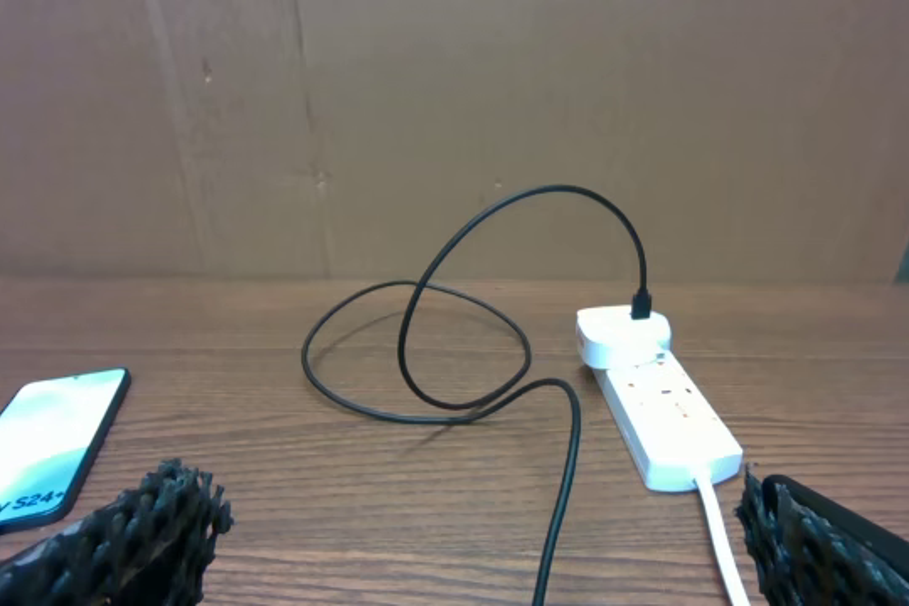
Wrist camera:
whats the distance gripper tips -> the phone roughly 389 millimetres
